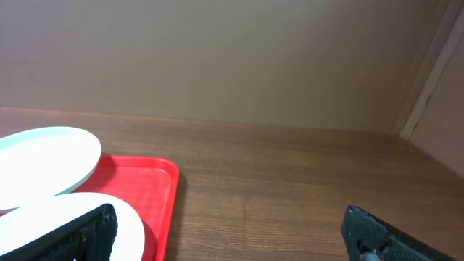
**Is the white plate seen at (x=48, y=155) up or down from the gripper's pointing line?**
Move the gripper down.

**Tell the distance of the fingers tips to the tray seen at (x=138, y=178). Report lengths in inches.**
approx 13.1 inches

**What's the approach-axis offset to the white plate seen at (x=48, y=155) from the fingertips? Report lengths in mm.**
Approximately 271 millimetres.

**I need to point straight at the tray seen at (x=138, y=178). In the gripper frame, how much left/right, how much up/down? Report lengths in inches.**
Move the gripper 6.0 inches to the left and 6.4 inches down.

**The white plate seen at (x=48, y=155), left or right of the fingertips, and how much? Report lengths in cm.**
Maybe 31.2 centimetres to the left.

